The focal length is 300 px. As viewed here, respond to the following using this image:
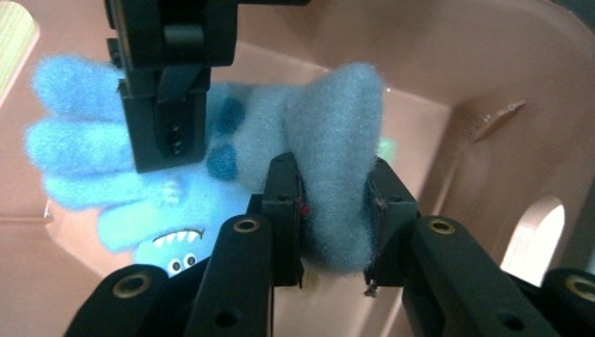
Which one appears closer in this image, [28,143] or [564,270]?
[564,270]

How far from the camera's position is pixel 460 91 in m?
0.140

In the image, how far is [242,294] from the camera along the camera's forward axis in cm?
5.1

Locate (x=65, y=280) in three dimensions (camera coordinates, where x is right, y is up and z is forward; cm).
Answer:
(-13.6, -6.6, 17.7)

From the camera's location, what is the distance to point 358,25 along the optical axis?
0.132m

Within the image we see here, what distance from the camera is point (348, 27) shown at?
0.449 ft

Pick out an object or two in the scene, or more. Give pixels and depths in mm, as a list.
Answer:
- fuzzy blue glove [105, 153]: 101 mm

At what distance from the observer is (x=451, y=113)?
0.508 ft

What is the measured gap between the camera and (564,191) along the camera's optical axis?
0.263 feet

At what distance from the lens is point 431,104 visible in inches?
6.24

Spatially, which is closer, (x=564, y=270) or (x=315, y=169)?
(x=564, y=270)

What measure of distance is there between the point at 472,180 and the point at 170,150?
0.135 metres

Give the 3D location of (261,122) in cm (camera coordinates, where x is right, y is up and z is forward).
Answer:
(-1.1, 1.5, 10.2)

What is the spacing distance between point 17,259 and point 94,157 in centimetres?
13.4

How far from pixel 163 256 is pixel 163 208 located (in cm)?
1.8

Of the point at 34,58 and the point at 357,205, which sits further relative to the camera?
the point at 34,58

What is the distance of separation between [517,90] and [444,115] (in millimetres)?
41

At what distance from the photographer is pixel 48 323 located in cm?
14.4
